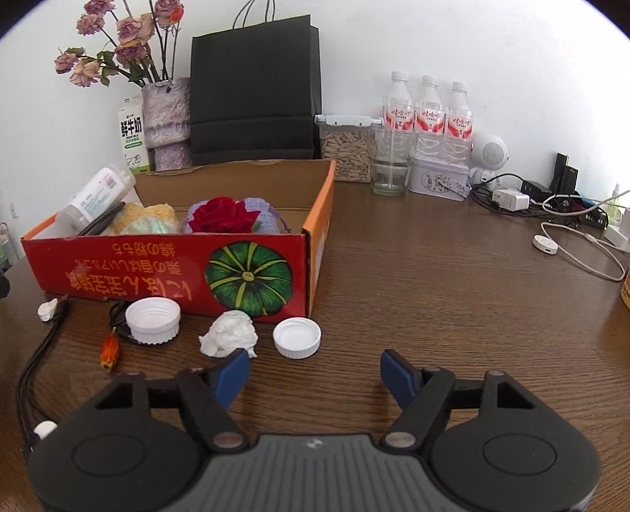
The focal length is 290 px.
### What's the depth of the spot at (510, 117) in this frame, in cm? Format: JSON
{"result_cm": 45.0}

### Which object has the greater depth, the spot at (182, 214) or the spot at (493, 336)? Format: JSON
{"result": "spot at (182, 214)"}

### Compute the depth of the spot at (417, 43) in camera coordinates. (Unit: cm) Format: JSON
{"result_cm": 41.3}

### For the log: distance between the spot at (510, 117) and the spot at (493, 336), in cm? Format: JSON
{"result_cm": 55.7}

